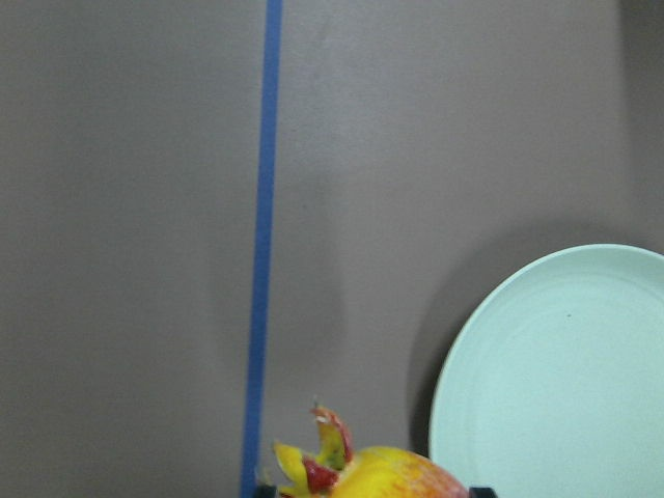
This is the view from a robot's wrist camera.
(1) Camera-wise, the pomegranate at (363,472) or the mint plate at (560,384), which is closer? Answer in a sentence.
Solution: Comparing the pomegranate at (363,472) and the mint plate at (560,384), the smaller distance from the camera belongs to the pomegranate.
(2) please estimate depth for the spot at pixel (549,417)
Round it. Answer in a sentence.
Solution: The spot at pixel (549,417) sits 0.30 meters from the camera.
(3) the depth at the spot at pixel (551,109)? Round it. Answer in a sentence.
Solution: From where the picture was taken, the spot at pixel (551,109) is about 0.33 meters away.
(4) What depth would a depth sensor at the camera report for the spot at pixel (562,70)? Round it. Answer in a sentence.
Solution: The depth at the spot at pixel (562,70) is 0.33 meters.
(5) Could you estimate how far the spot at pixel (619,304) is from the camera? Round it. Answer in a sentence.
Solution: Looking through the camera, the spot at pixel (619,304) is about 0.31 meters away.
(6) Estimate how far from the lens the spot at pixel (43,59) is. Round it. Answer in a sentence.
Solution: The distance from the camera to the spot at pixel (43,59) comes out to 0.28 meters.
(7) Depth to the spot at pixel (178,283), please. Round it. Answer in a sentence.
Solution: The depth at the spot at pixel (178,283) is 0.28 meters.
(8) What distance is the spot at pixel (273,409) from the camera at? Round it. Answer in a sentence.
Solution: From the lens, the spot at pixel (273,409) is about 0.28 meters away.
